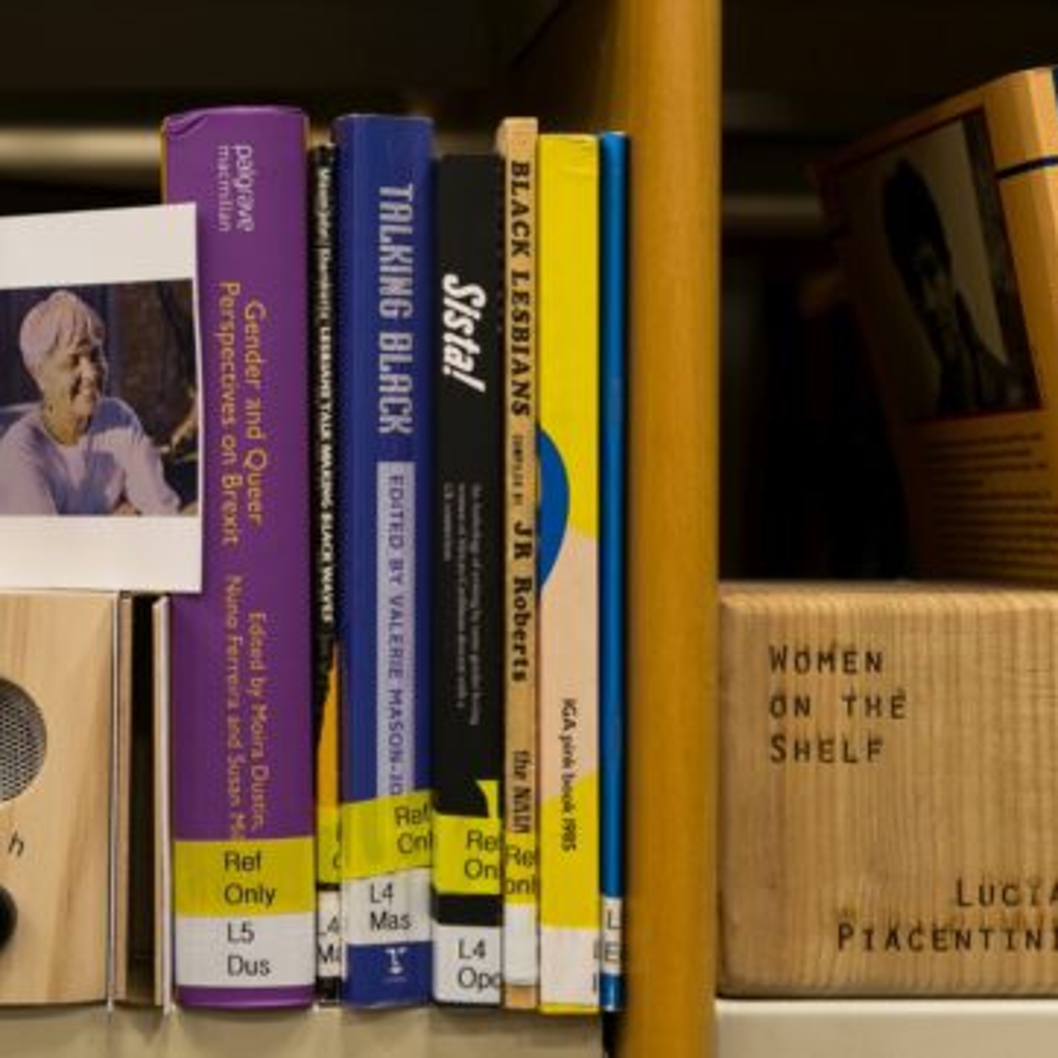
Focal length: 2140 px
Work out how long the blue hardback book seen at x=381, y=547 is. Roughly is fine. 22 cm
Work out how long the laminated book cover seen at x=244, y=571 is. Roughly is fine. 21 cm
Checking: how far is the laminated book cover seen at x=244, y=571 from my camera right now? Roughly is fine. 52 cm
depth of the wooden box seen at x=907, y=790
Roughly is fine. 53 cm
